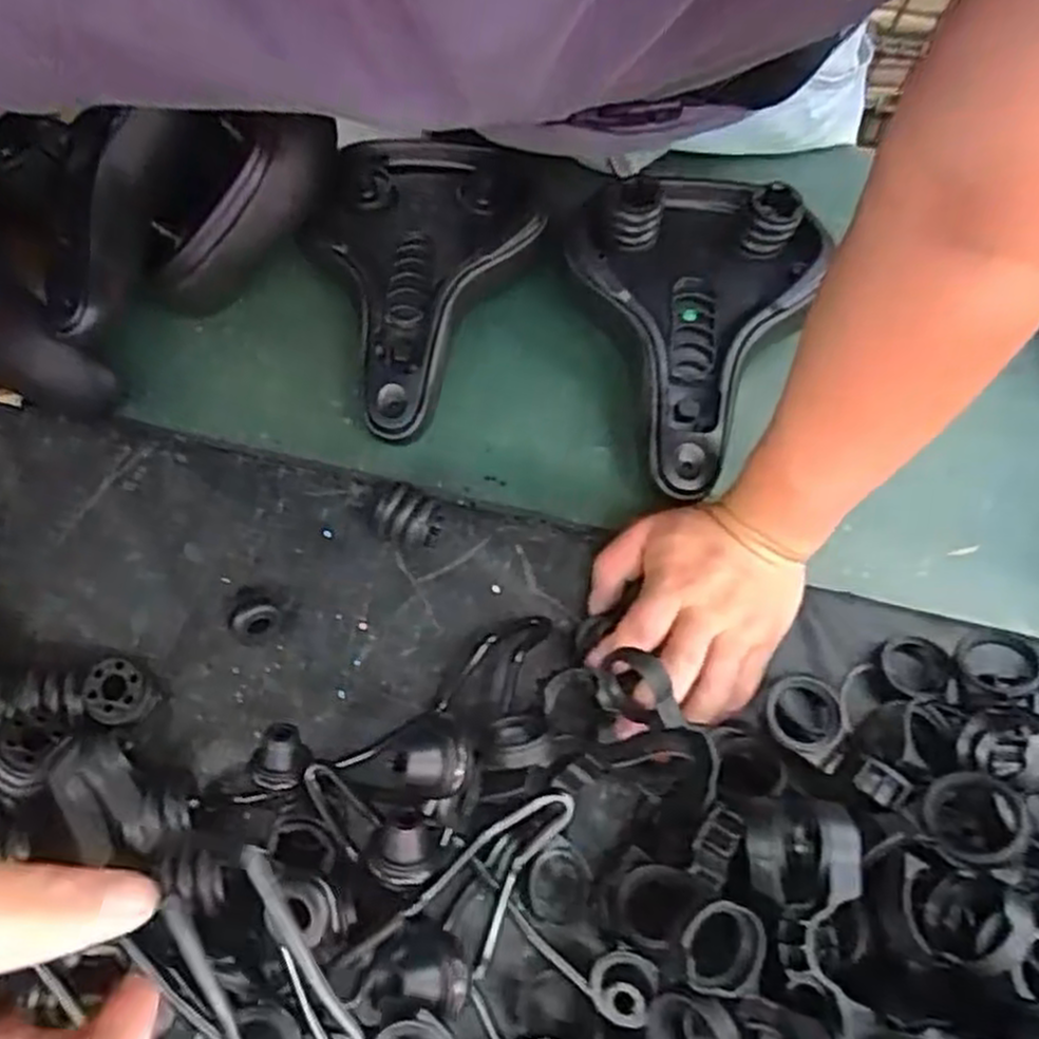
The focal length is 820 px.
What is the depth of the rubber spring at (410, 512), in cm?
53.3
